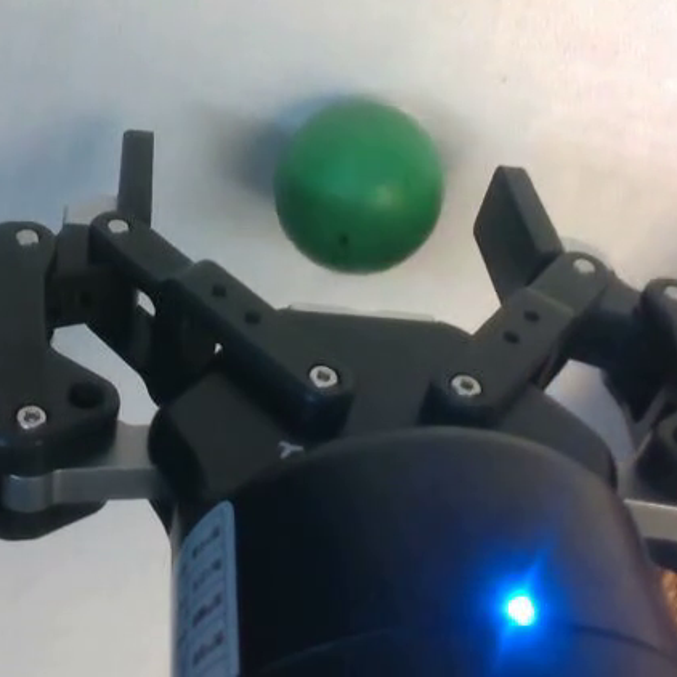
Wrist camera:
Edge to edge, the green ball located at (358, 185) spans 4 centimetres.
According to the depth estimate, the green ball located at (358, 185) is 23 centimetres from the camera.
